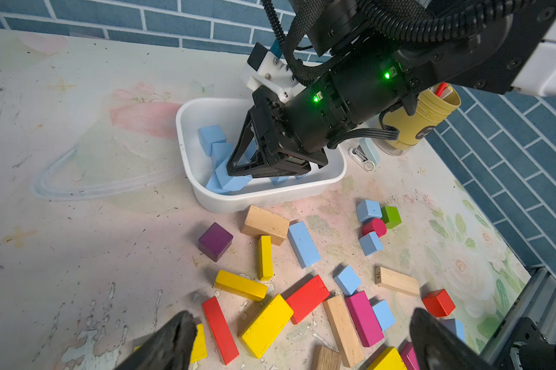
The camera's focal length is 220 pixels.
The gripper is lined up with the white tray @ x=201, y=112 once it moves 14.6 centimetres left and 3.2 centimetres up.
The gap between the jaw tips and the glossy purple cube @ x=214, y=241 is about 19.8 centimetres.
Along the gripper's pointing direction, the white tray @ x=201, y=112 lies ahead of the fingertips by 27.2 centimetres.
